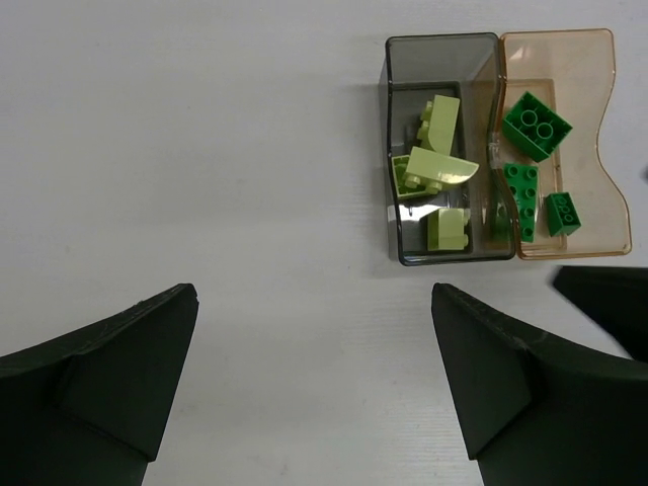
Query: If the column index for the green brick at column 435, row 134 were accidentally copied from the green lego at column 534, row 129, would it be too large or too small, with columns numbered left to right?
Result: too large
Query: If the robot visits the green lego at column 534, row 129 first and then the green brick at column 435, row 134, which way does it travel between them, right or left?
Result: left
